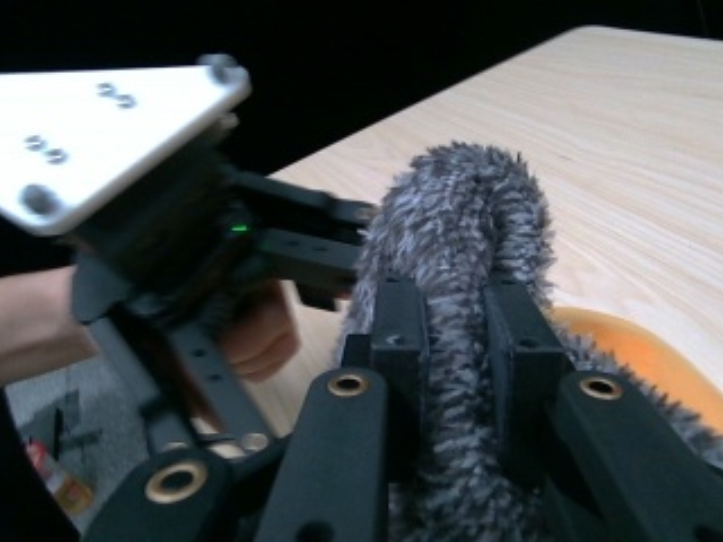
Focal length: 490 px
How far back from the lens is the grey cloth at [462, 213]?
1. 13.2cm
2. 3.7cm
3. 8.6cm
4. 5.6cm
3
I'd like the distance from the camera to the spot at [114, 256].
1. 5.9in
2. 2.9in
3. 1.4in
1
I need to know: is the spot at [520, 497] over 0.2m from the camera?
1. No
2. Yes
1
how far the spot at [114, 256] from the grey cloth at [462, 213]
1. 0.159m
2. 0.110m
2
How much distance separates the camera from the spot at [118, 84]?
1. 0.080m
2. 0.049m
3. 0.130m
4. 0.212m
3
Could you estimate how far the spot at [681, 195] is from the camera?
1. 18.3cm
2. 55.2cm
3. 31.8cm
3
